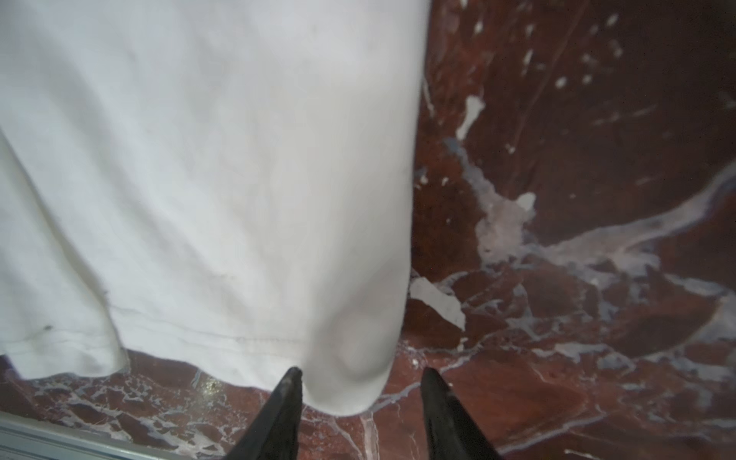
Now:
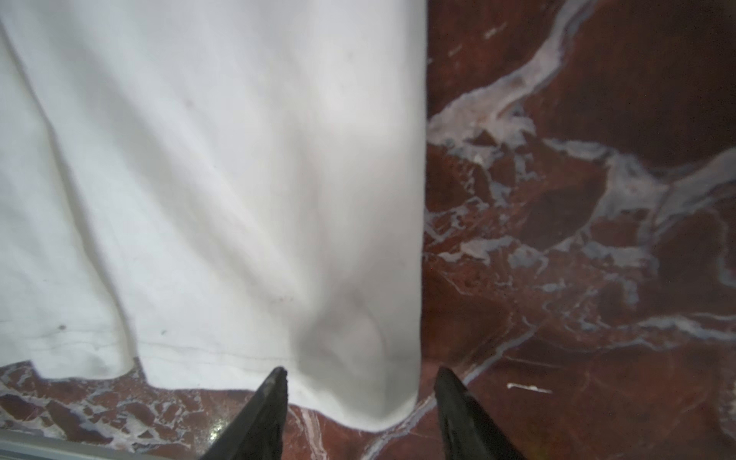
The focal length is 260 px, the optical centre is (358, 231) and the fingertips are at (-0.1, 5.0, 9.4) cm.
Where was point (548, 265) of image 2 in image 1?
[634, 370]
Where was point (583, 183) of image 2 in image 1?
[691, 312]
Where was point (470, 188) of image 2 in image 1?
[580, 303]
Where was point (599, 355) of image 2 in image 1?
[658, 440]
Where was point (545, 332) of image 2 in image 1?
[613, 418]
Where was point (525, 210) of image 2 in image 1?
[627, 327]
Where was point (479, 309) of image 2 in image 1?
[557, 394]
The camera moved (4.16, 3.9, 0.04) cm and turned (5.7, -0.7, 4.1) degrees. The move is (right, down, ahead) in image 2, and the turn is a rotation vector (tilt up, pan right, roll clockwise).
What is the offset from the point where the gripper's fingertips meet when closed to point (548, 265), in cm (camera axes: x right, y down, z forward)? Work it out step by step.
Same point in image 1: (634, 370)
Lens distortion: small
With the camera's turn undone = (634, 370) rotated by (-5.7, 0.7, -4.1) degrees = (668, 385)
Shift in x = 668 - 548 = 120 px
Pixels from centre = 668 - 358 = 310 px
Depth = (focal length * move right - pixels from centre * move ahead) / shift = (260 * 4.16 - 310 * 0.04) / 120 = (1081.6 - 12.4) / 120 = 1069.2 / 120 = 8.9 cm
Right of the camera = (x - centre x) * depth / focal length = (548 - 358) * 8.9 / 260 = 6.5 cm
Down from the camera = (y - centre y) * depth / focal length = (265 - 231) * 8.9 / 260 = 1.2 cm
From the fingertips = (right, down, depth) - fingertips = (6.5, 1.2, 8.9) - (-0.1, 5.0, 9.4) = (6.6, -3.8, -0.5) cm
Between the fingers? no
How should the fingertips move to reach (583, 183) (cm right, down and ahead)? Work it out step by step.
Same point in image 1: (691, 312)
Lens distortion: small
With the camera's turn undone = (691, 312) rotated by (-5.7, 0.7, -4.1) degrees = (717, 317)
Shift in x = 717 - 583 = 134 px
Pixels from centre = 717 - 358 = 359 px
Depth = (focal length * move right - pixels from centre * move ahead) / shift = (260 * 4.16 - 359 * 0.04) / 134 = (1081.6 - 14.36) / 134 = 1067.24 / 134 = 8.0 cm
Right of the camera = (x - centre x) * depth / focal length = (583 - 358) * 8.0 / 260 = 6.9 cm
Down from the camera = (y - centre y) * depth / focal length = (183 - 231) * 8.0 / 260 = -1.5 cm
From the fingertips = (right, down, depth) - fingertips = (6.9, -1.5, 8.0) - (-0.1, 5.0, 9.4) = (7.0, -6.5, -1.4) cm
Between the fingers? no
